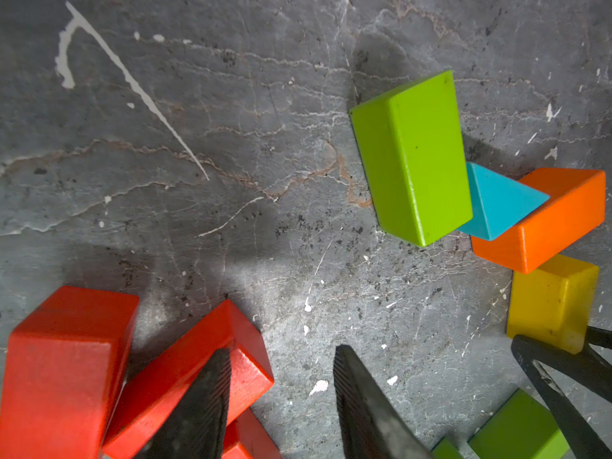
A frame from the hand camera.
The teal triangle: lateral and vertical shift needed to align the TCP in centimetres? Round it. 10 cm right / 4 cm up
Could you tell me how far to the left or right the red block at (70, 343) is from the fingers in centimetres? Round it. 7 cm left
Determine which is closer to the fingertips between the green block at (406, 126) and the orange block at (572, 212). the green block
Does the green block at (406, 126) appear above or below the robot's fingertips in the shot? above
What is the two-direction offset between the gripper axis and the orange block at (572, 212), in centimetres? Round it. 15 cm right / 3 cm up
